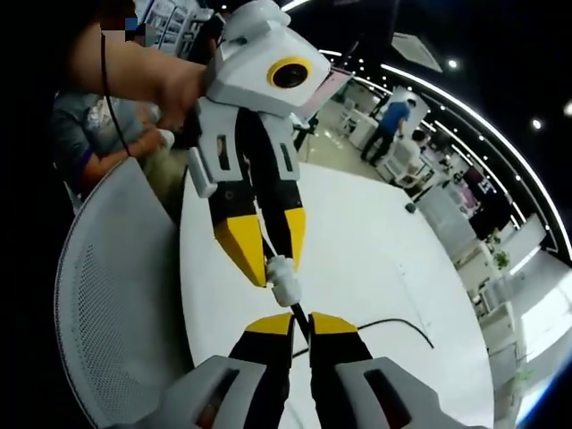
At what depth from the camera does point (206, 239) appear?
1.122 feet

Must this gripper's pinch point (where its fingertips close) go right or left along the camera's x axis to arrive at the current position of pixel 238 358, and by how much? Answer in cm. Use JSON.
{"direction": "left", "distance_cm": 2.6}

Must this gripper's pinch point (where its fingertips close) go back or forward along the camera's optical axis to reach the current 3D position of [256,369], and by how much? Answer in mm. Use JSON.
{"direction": "back", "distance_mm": 77}

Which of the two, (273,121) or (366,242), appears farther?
(366,242)

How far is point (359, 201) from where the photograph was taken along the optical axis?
0.695 metres

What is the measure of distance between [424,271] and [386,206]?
340mm

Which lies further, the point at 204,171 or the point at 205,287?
the point at 205,287

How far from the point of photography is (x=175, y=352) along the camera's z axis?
0.195 m

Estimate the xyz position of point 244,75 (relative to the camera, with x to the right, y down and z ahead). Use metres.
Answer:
(-0.031, -0.090, 0.088)

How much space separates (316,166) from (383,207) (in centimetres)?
34.1

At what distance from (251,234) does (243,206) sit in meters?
0.018

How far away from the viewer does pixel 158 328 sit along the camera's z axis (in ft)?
0.655

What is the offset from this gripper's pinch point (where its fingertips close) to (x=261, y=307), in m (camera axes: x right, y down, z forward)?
(-0.060, 0.087, 0.175)

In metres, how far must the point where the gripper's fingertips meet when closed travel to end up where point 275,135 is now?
0.134

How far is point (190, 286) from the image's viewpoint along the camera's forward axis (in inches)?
10.63

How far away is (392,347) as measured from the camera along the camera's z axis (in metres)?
0.330

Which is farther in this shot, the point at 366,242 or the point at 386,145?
the point at 386,145

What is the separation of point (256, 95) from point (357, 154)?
3918 millimetres

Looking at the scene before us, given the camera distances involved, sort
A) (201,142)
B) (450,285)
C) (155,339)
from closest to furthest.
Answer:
(201,142), (155,339), (450,285)

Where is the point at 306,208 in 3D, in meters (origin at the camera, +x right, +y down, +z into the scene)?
(0.034, -0.036, 0.528)

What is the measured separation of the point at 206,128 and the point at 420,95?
19.986ft

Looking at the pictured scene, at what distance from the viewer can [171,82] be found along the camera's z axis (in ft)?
0.288

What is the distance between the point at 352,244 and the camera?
1.671 feet

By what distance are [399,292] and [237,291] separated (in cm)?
43.7

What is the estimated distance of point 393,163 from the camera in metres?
2.473

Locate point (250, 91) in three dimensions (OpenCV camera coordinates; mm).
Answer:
(-29, -88, 103)

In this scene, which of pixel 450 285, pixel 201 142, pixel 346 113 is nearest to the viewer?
pixel 201 142
